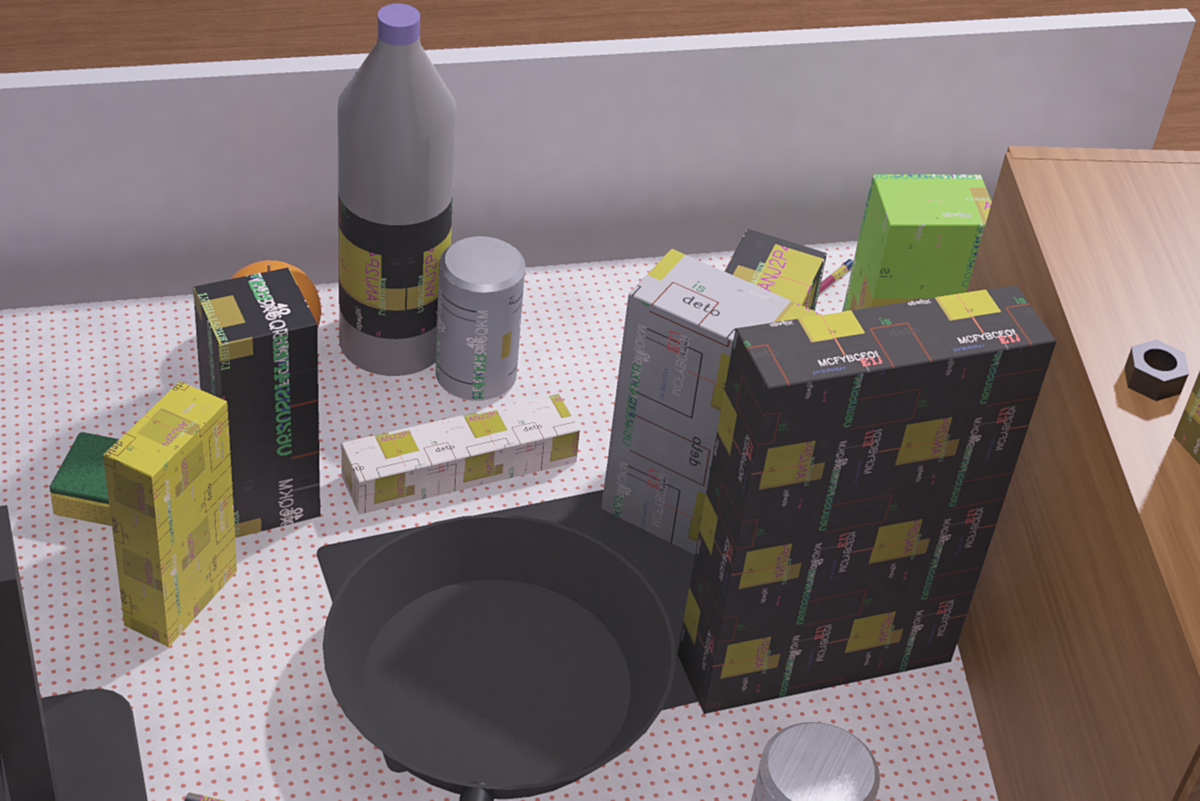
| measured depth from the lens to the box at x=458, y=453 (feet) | 5 |
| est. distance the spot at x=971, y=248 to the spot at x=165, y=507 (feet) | 2 |
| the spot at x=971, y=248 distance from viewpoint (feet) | 5 |
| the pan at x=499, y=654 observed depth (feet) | 5 |
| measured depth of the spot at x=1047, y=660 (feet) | 4 |
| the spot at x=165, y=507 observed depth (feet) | 4 |
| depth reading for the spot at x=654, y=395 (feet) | 5 |
